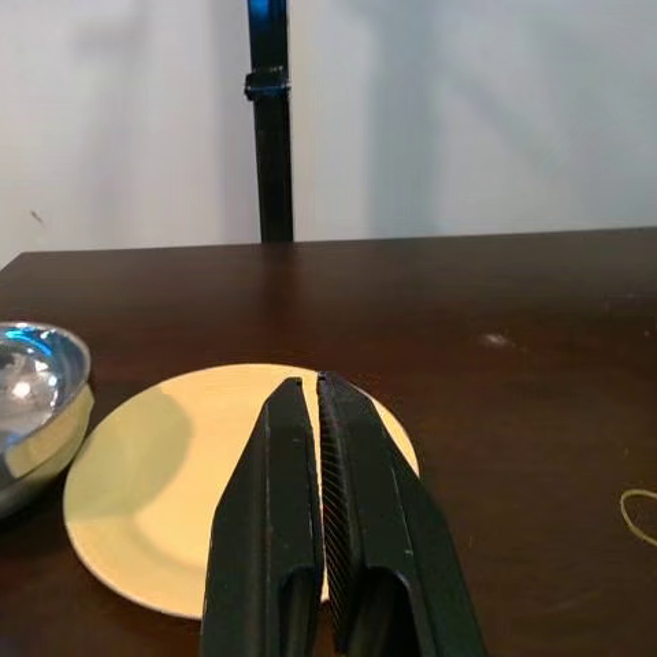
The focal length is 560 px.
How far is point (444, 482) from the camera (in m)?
0.32
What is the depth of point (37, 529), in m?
0.31
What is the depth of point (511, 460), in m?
0.33
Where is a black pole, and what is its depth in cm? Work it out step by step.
Pixel: (271, 123)
Opposite edges: (254, 122), (288, 121)
Size in pixels = √((288 - 254)² + (122 - 121)²) = 34 px
Real size ≈ 4.7 cm
Distance = focal length × real size / size in pixels = 560 × 4.7 / 34 = 77.4 cm
